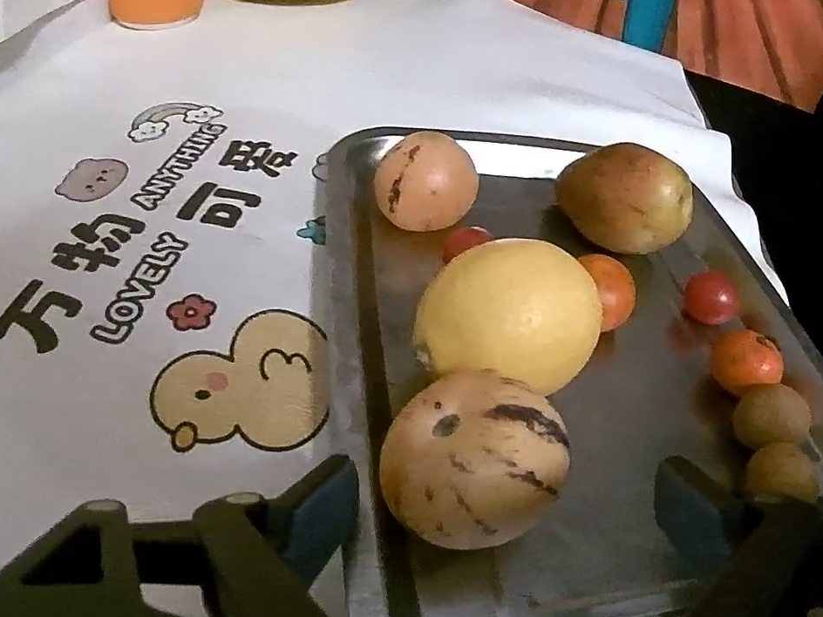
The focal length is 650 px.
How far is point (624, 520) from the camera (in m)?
0.20
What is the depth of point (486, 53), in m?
0.50
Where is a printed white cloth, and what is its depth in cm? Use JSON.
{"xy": [52, 251], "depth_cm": 22.3}
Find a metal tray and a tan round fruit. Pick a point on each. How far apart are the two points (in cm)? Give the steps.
Metal tray: at (595, 569), depth: about 18.6 cm
Tan round fruit: at (473, 459), depth: about 15.5 cm
Gap across the image: about 5.5 cm
Depth gap = 18.6 - 15.5 = 3.1 cm
Straight-line distance = sqrt(gap across the image^2 + depth gap^2) = sqrt(5.5^2 + 3.1^2) = 6.3 cm
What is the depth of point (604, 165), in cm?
29.2
